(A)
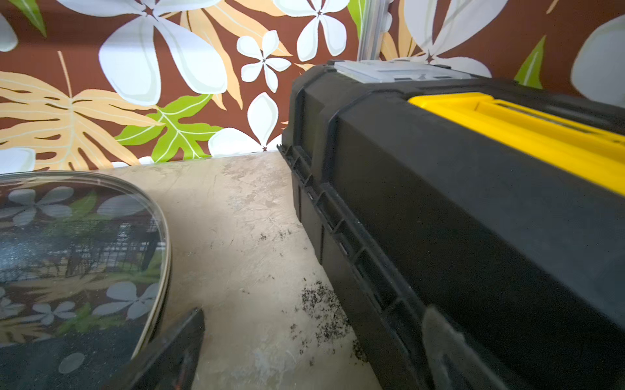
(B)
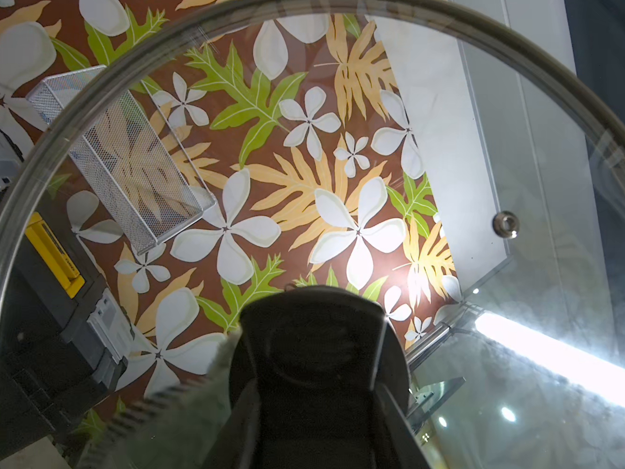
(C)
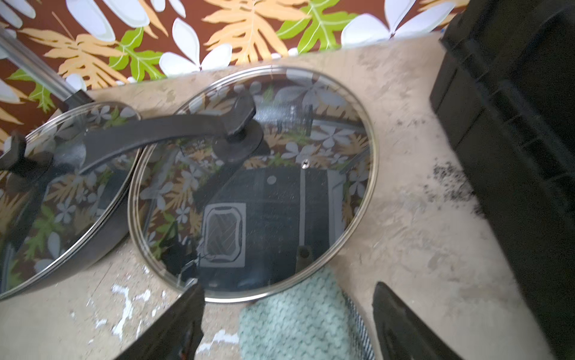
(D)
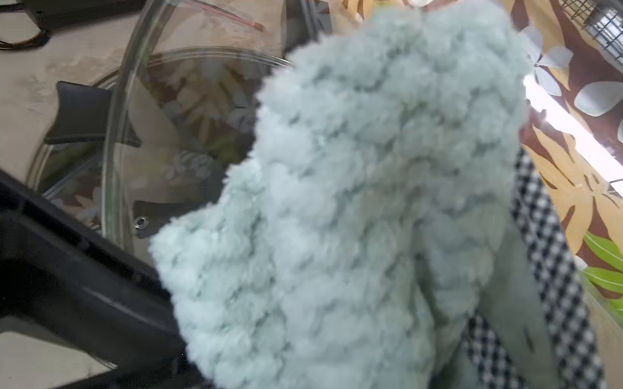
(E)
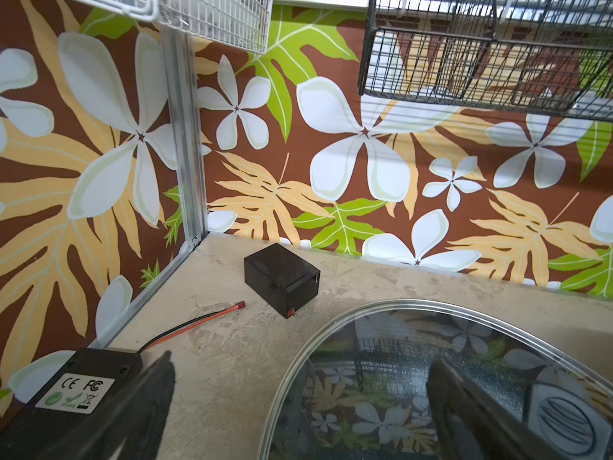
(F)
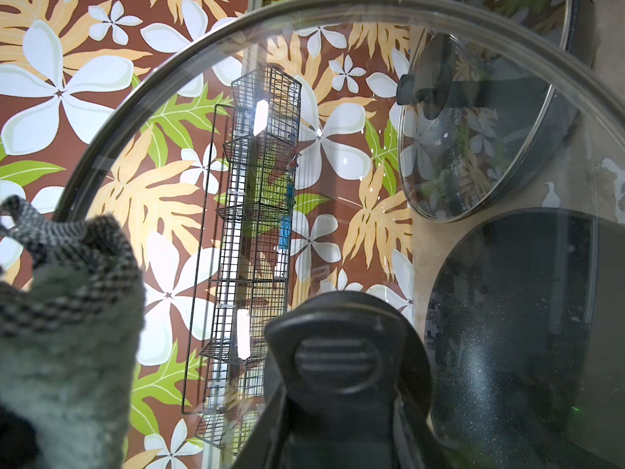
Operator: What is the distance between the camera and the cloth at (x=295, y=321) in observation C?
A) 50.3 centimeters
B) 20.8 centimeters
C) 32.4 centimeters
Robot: B
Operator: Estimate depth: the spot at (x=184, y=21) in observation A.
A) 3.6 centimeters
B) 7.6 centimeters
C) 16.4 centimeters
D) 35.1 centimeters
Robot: D
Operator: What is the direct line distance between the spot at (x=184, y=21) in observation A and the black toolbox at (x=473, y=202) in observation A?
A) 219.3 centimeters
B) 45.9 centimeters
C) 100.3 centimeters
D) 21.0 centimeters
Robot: B
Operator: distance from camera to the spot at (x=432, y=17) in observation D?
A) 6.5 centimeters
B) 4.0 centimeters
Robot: A
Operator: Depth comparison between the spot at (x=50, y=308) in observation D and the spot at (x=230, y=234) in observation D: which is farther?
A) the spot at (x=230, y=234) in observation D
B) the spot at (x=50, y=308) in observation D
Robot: B
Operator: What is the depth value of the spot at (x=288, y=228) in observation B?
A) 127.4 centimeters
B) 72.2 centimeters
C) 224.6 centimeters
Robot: B
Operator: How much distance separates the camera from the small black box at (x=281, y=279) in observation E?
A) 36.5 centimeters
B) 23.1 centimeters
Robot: A
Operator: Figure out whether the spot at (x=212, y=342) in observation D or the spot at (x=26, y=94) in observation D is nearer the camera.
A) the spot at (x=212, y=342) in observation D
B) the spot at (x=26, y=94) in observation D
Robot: A
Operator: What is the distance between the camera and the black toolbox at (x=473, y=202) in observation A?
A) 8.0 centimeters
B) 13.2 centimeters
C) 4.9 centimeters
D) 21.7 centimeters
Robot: A
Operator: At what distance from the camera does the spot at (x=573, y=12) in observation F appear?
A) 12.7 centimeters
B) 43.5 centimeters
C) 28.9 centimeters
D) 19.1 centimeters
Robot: D
